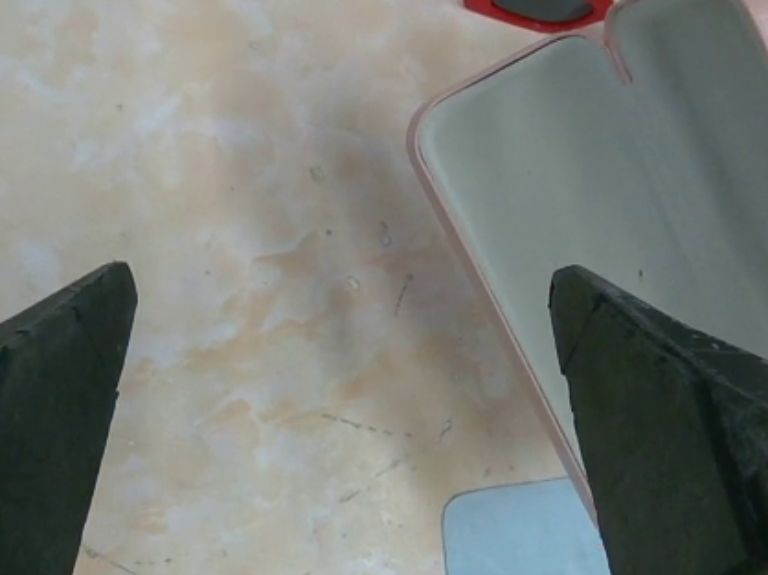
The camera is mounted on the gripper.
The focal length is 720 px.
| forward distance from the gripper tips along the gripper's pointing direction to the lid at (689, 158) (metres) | 0.053 |
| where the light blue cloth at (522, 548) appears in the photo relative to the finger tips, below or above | below |
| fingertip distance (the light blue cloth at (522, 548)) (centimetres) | 19.5 |
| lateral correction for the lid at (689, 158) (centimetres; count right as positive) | +9.5 |
